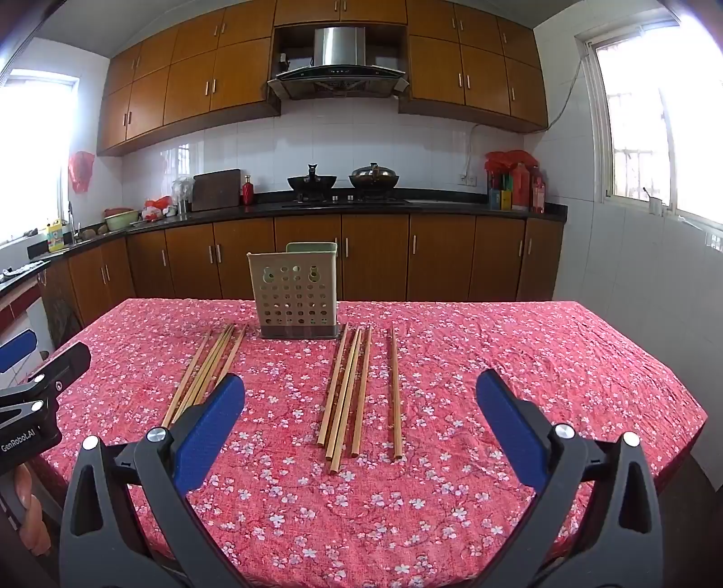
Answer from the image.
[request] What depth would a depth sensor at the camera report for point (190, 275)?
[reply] The depth is 145 cm.
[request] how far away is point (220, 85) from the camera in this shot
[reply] Roughly 122 cm from the viewpoint.
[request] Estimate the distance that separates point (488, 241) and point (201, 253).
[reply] Roughly 167 cm in a straight line.
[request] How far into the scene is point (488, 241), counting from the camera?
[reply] Roughly 150 cm from the viewpoint.
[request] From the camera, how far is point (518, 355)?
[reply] The depth is 37 cm.
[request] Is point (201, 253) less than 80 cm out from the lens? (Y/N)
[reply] N
